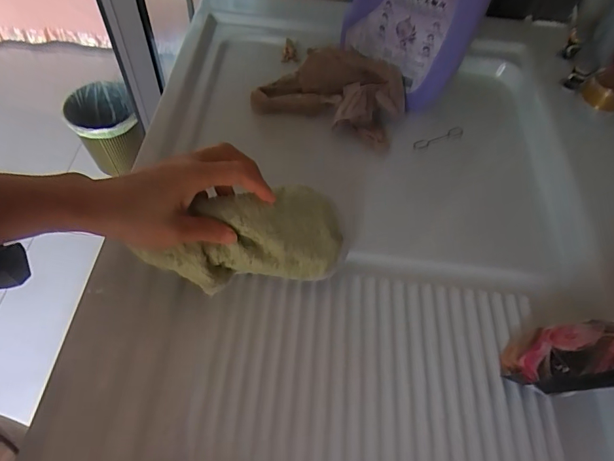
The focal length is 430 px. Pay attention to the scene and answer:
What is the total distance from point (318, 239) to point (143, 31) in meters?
0.614

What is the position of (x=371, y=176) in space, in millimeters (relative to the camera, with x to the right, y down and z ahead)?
(95, -79, 627)

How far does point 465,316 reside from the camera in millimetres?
437

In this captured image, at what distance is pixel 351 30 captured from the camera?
0.567m

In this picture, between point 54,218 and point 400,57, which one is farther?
point 400,57

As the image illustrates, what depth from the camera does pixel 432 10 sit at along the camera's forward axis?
478 millimetres

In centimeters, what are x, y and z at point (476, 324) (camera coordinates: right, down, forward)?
(17.3, 9.5, 43.4)

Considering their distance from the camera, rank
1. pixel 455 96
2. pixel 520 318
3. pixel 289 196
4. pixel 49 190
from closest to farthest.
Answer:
1. pixel 49 190
2. pixel 289 196
3. pixel 520 318
4. pixel 455 96

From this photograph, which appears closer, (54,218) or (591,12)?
(54,218)

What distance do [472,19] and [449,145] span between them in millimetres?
162

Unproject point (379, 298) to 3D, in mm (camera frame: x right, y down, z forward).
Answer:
(76, 72, 451)

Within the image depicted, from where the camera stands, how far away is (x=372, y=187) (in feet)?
2.118

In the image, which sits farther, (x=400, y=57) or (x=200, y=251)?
(x=400, y=57)

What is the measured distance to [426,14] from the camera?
19.15 inches

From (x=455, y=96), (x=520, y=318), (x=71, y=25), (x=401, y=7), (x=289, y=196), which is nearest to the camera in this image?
(x=289, y=196)

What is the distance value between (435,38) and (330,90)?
0.148 meters

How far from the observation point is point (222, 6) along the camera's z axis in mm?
693

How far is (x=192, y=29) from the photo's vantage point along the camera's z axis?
2.890 feet

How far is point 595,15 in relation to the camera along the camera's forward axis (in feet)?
2.131

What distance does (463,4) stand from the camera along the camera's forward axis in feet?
1.521

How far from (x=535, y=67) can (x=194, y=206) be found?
577mm

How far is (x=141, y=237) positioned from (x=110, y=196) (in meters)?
0.037

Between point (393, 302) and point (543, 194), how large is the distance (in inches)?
19.71
